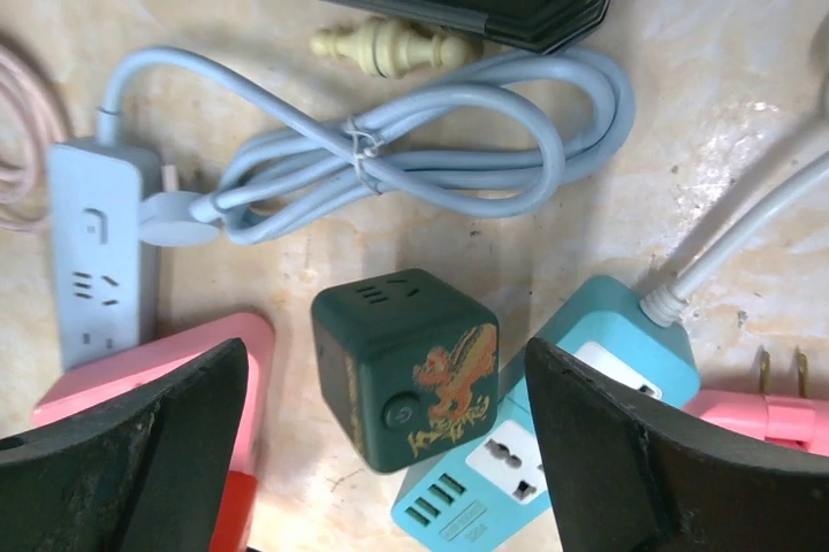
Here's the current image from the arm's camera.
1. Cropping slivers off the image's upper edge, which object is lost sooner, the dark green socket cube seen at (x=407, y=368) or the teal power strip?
the dark green socket cube
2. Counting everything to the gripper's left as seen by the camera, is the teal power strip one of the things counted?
no
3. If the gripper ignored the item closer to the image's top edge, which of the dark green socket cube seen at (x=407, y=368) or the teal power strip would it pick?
the teal power strip
